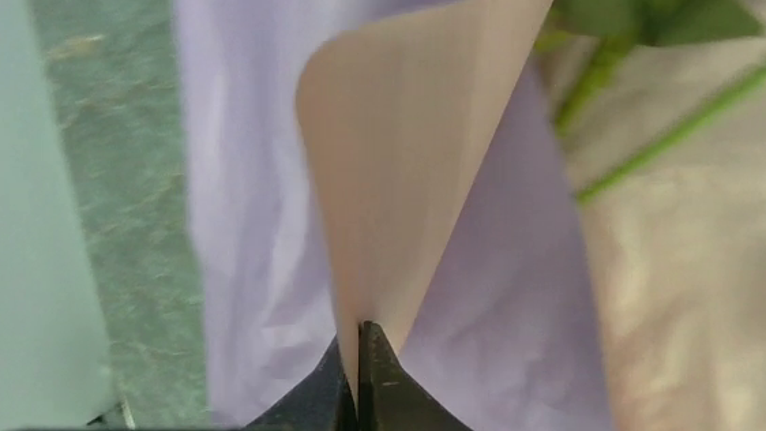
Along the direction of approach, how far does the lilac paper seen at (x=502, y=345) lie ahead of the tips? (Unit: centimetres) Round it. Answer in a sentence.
Along where the gripper points, the separation between its tips and the lilac paper seen at (x=502, y=345) is 3 cm.
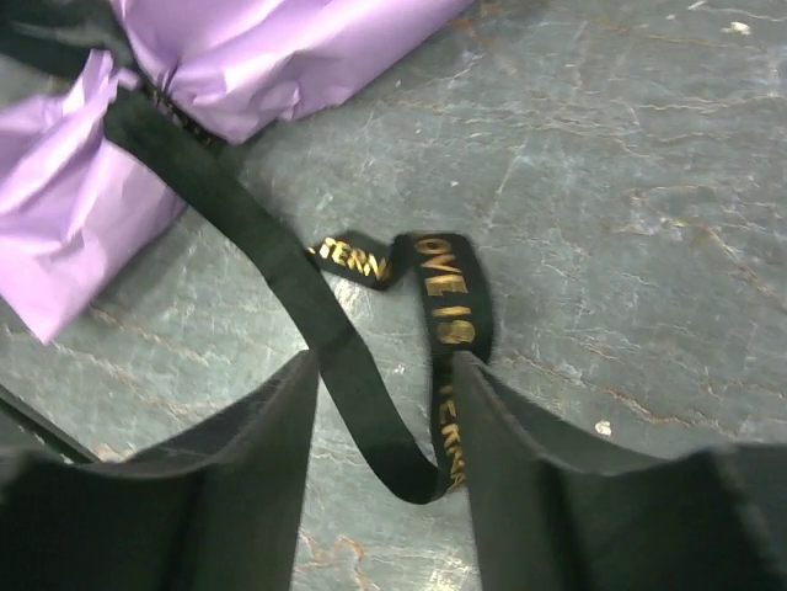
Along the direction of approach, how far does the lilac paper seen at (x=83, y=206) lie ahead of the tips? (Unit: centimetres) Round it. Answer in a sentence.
Along where the gripper points, the separation between its tips and the lilac paper seen at (x=83, y=206) is 9 cm.
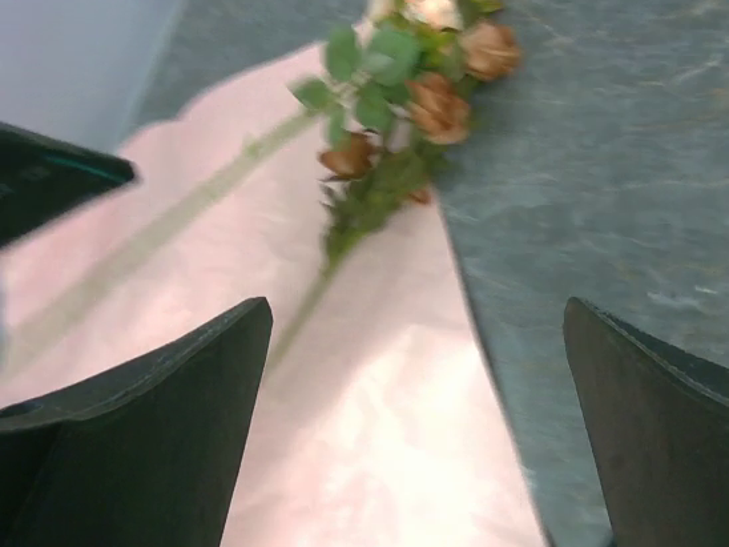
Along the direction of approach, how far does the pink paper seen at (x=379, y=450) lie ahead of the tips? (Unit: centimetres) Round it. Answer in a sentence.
Along where the gripper points, the separation between its tips and the pink paper seen at (x=379, y=450) is 6 cm.
